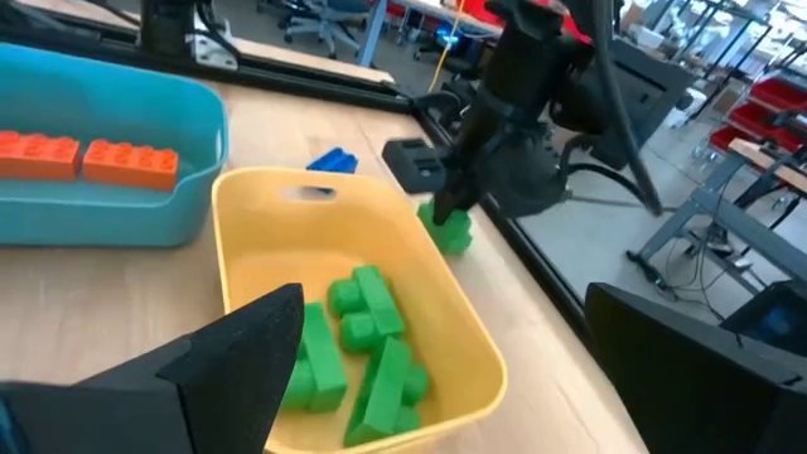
1. If a person has spotted the green block near (449,235), is looking leftward in the picture the right advice for finding the orange block near (124,164)?
yes
2. Looking from the camera, should the label 'the orange block near (124,164) is on the left of the small green brick near (373,424)' be rejected?
no
3. In the camera's view, which direction should the gripper travel to reach the blue block near (337,162), right or left?
left
